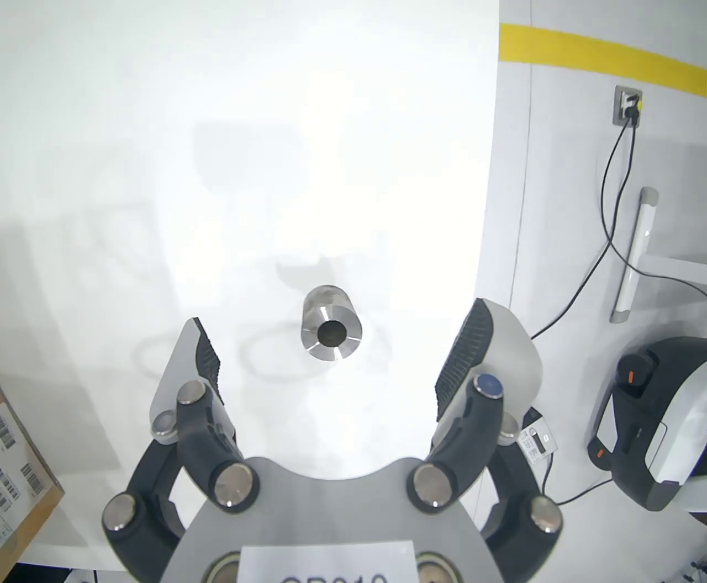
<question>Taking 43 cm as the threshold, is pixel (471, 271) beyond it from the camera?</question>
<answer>No</answer>
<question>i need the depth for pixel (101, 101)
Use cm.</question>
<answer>Roughly 15.0 cm</answer>
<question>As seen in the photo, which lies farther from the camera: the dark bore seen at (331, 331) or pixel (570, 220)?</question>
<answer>Pixel (570, 220)</answer>
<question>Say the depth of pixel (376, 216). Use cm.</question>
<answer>Roughly 18.9 cm</answer>
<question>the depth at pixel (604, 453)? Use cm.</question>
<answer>Roughly 106.8 cm</answer>
